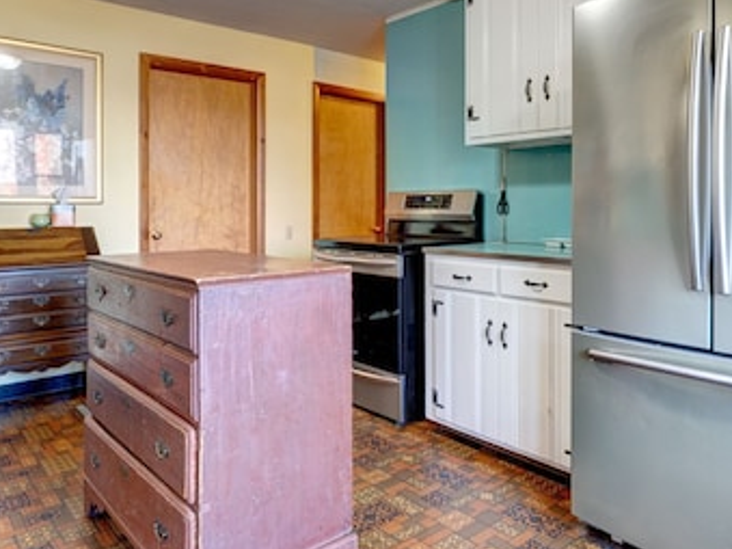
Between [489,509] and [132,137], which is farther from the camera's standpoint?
[132,137]

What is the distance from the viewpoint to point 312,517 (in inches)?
72.6

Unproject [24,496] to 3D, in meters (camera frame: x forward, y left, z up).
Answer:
(2.58, 1.32, -0.85)

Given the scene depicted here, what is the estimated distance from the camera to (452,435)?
310cm

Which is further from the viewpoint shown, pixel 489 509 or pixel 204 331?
pixel 489 509

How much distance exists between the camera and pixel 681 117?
1.69 metres

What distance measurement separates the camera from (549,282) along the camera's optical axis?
248cm

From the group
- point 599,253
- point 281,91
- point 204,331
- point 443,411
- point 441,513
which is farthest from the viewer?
point 281,91

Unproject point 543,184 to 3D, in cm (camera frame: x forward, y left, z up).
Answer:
(331, -99, 51)

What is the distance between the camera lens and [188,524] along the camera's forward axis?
163 centimetres

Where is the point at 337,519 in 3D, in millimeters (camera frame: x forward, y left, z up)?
(1905, 76, -720)

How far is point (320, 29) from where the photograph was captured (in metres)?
4.34

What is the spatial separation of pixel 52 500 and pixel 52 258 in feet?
4.66

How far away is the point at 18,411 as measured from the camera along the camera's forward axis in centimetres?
361

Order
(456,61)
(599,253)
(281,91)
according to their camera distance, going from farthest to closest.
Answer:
(281,91) → (456,61) → (599,253)

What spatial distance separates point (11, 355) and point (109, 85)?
1721 millimetres

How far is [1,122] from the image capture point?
11.7 ft

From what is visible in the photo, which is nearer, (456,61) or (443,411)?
(443,411)

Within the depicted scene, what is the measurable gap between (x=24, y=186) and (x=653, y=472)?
3.58m

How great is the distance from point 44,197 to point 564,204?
9.95ft

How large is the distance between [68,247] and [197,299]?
2.36 m

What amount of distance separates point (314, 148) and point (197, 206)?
1.05 m

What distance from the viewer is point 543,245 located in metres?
3.18
